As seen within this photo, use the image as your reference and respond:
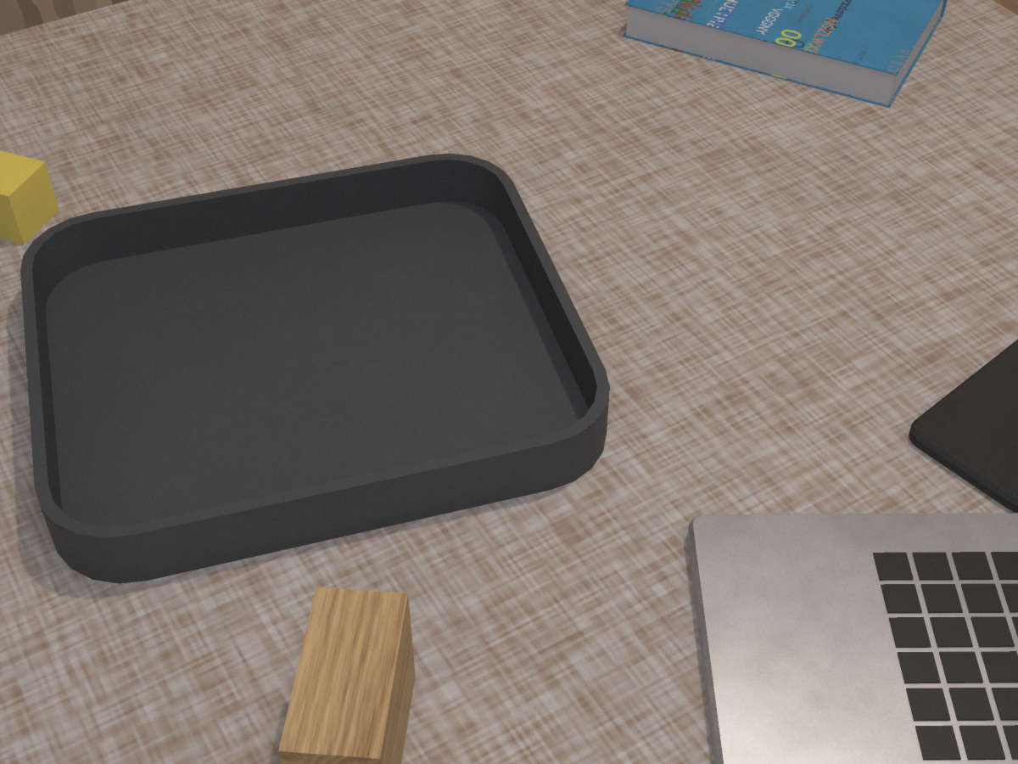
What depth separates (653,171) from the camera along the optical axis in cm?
91.0

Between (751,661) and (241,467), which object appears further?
(241,467)

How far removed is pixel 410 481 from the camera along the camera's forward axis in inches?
26.68

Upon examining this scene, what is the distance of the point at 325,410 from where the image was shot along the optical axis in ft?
2.46

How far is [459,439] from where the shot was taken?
0.73 m

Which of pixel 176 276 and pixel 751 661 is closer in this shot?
pixel 751 661

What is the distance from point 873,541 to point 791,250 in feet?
0.78

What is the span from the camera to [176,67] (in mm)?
1000

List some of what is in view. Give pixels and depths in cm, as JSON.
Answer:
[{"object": "block", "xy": [352, 681], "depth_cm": 55.9}]

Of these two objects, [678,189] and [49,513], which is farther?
[678,189]

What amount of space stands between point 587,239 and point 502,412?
0.16 metres

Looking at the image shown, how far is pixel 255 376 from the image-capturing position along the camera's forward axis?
30.26 inches

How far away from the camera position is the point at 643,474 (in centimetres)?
72.1

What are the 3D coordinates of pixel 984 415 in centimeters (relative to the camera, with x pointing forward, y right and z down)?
(73.9, 25.4, 1.8)

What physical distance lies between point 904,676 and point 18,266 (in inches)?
22.13

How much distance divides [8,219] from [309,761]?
45.3cm

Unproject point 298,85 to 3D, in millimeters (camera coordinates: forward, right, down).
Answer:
(983, -150, -211)

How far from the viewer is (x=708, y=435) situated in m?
0.74
